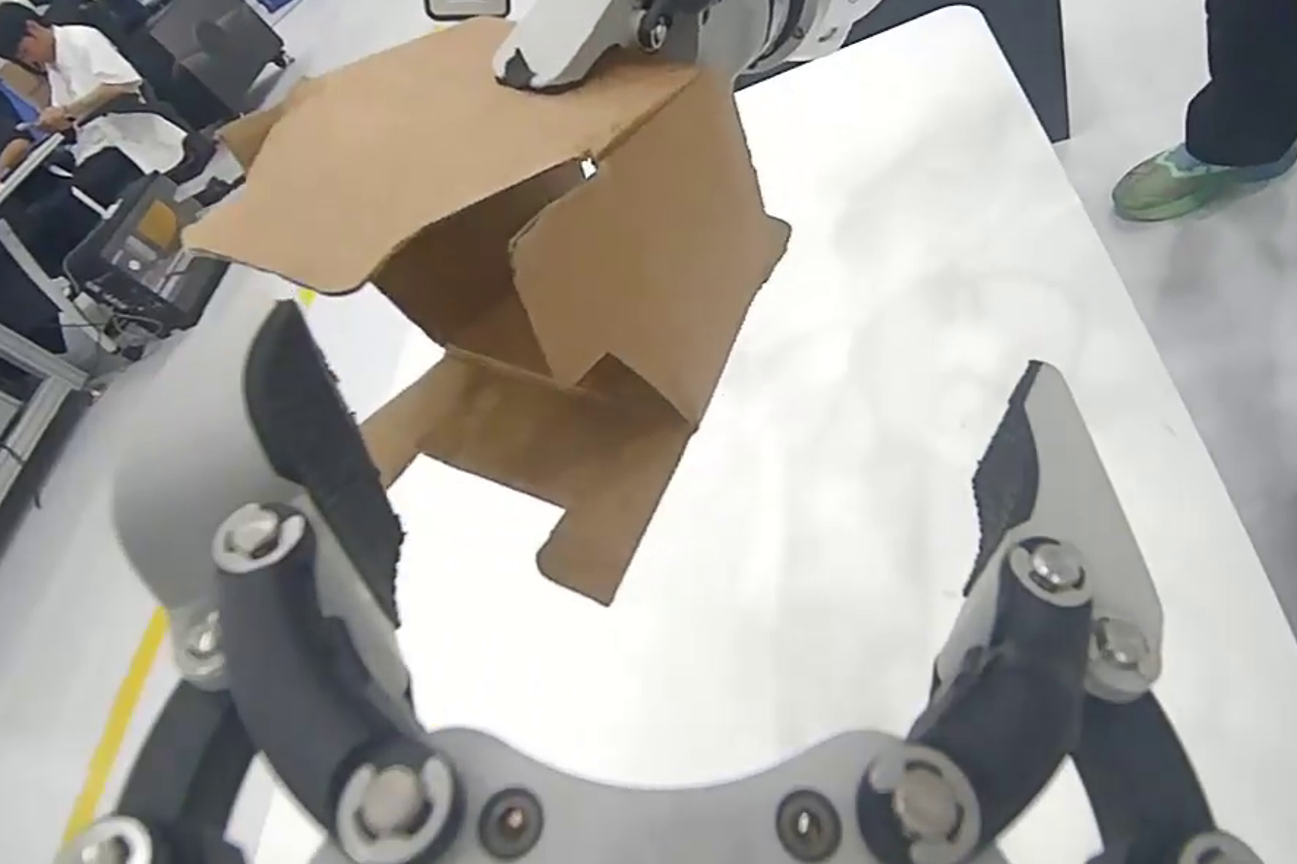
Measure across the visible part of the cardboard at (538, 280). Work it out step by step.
Physical size ~ 13.8 cm
Endpoints: (228, 127), (721, 370)
Size in pixels = sqrt((721 - 228)**2 + (370 - 127)**2) = 550 px
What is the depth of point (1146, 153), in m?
1.242
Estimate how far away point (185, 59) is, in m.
3.441
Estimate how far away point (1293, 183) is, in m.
1.081
